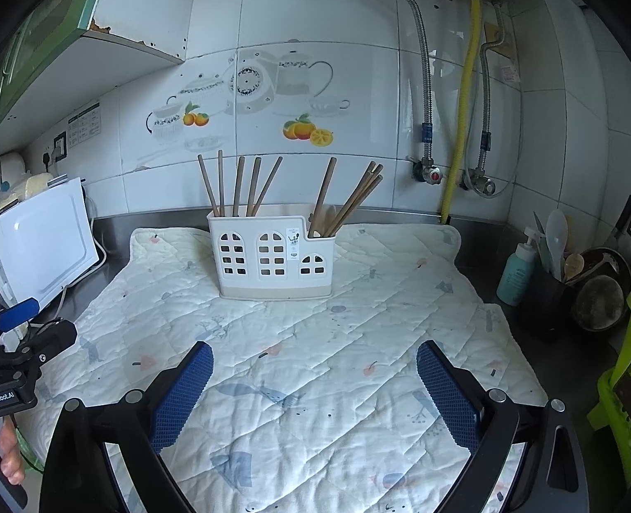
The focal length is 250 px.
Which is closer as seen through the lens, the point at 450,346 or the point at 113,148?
the point at 450,346

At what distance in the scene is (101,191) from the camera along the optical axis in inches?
20.10

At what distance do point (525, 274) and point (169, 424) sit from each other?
55.1cm

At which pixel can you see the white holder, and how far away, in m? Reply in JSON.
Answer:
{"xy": [272, 260], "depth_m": 0.382}

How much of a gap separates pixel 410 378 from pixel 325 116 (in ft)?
1.553

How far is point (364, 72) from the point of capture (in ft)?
1.332

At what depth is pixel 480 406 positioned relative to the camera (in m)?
0.054

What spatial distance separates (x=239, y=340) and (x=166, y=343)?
4.35 inches

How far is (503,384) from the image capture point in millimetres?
233

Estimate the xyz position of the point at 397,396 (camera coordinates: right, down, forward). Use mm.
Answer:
(92, 154, 242)

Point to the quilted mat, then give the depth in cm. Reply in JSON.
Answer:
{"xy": [314, 403], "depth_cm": 23.8}

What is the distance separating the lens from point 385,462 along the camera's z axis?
0.562 ft

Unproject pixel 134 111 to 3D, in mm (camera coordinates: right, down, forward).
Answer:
(-437, -363, 425)

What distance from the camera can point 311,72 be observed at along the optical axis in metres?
0.410

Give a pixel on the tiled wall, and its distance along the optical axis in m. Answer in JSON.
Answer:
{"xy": [355, 116], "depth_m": 0.450}

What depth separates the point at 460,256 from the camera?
1.769 ft

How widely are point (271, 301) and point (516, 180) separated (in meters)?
0.634

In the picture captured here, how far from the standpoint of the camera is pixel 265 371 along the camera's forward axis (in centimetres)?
27.7

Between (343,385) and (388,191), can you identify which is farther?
(388,191)

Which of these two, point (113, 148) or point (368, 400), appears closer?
point (368, 400)
